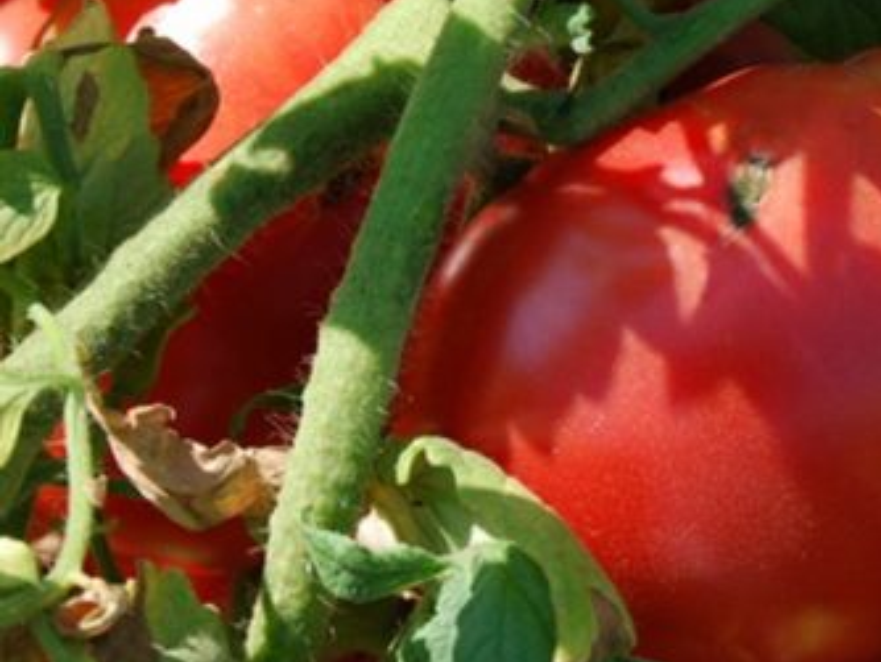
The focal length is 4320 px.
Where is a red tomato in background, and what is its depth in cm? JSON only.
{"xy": [826, 367], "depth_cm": 50.4}
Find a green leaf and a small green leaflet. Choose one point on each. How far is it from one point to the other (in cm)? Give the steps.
Green leaf: at (523, 526), depth ≈ 49.0 cm
Small green leaflet: at (367, 568), depth ≈ 47.2 cm
Gap across the image ≈ 1.6 cm
Depth gap = 49.0 - 47.2 = 1.8 cm
Distance = √(gap across the image² + depth gap²) = √(1.6² + 1.8²) = 2.4 cm
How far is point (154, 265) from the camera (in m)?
0.508
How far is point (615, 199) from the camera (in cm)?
51.8
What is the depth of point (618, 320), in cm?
50.9
